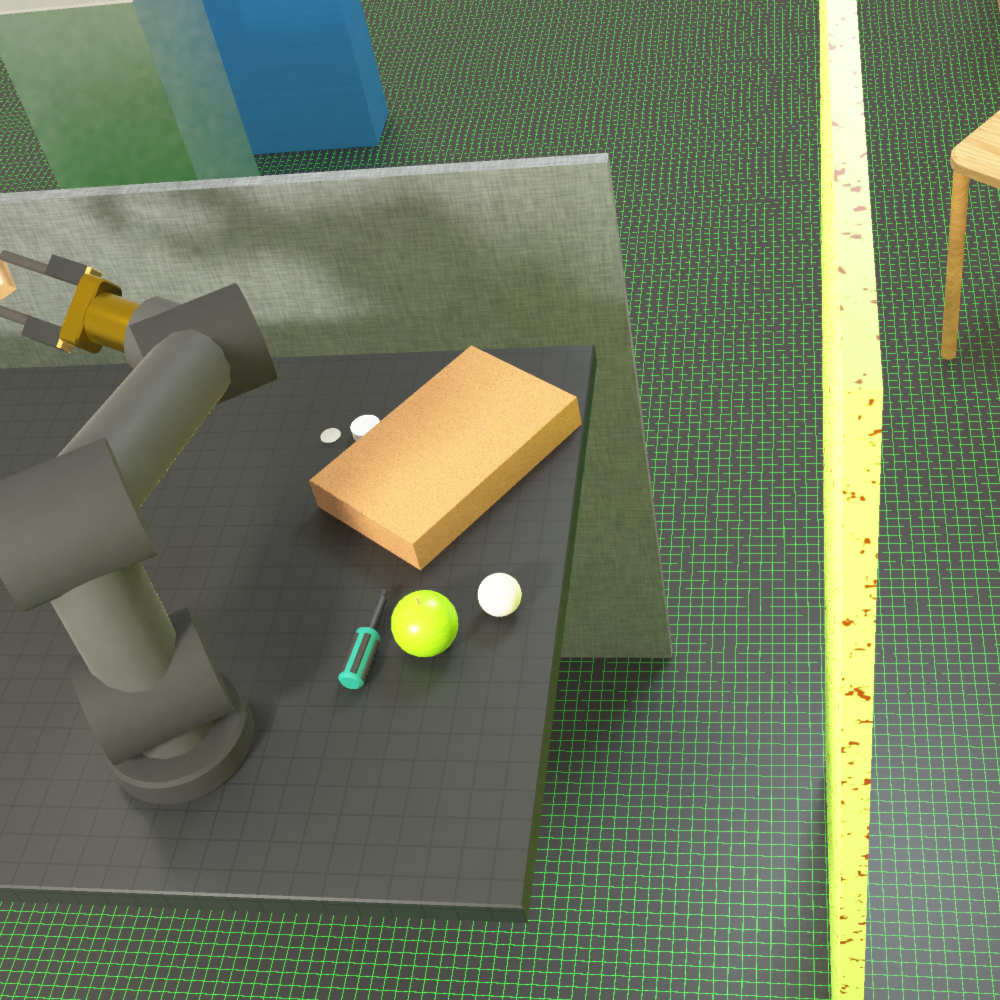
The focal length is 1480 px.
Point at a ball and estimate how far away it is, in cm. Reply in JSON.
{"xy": [499, 594], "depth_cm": 143.3}
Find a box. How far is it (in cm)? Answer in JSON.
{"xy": [446, 455], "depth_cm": 157.3}
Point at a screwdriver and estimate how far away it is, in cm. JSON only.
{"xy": [363, 648], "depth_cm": 143.1}
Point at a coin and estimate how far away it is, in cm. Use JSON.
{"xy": [330, 435], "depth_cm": 168.5}
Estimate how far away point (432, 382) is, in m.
1.657
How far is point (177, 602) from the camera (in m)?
1.548
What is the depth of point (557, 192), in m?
1.829
